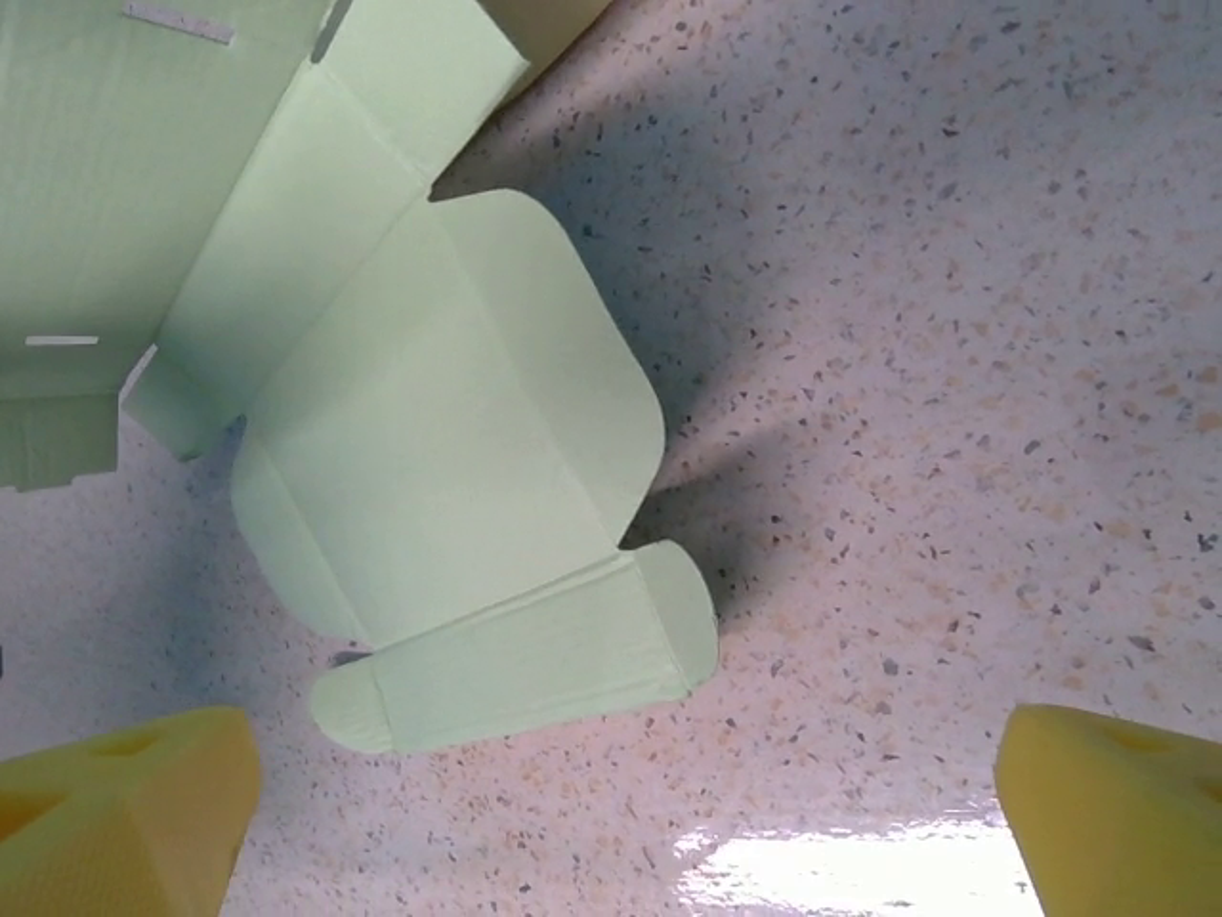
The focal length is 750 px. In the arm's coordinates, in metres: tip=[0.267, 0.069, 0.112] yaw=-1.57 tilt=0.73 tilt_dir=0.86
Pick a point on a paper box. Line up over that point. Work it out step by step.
Paper box: at (451, 453)
Going straight down, the gripper lands at: (867, 607)
Gap right in the picture ~ -0.102 m
Gap up in the picture ~ 0.037 m
Picture right, in the arm's axes = (cos(yaw), sin(yaw)) = (cos(-1.57), sin(-1.57)) = (0.001, -1.000)
Picture up, in the arm's axes = (-sin(yaw), cos(yaw)) = (1.000, 0.001)
Move = gap right * picture right + gap up * picture up = -0.102 * (0.001, -1.000) + 0.037 * (1.000, 0.001) = (0.037, 0.102) m
Goal = tip + move = (0.267, 0.069) + (0.037, 0.102) = (0.304, 0.171) m
Length of the move = sqrt(0.037**2 + 0.102**2) = 0.109 m
Lined up before moving (within 0.02 m)? 0.109 >= 0.02, so no
